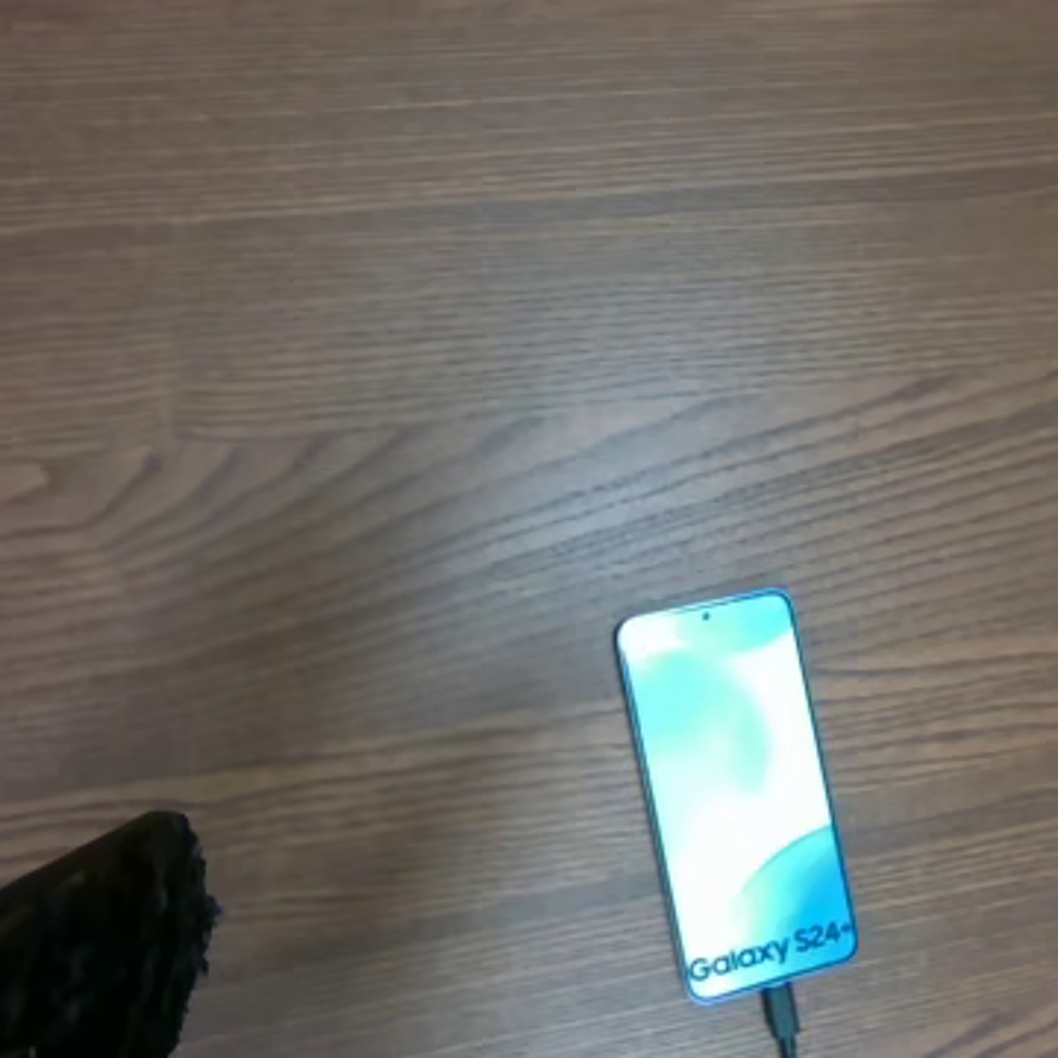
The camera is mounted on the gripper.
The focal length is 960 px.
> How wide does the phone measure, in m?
Best guess: 0.07 m.
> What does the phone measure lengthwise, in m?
I'd say 0.16 m.
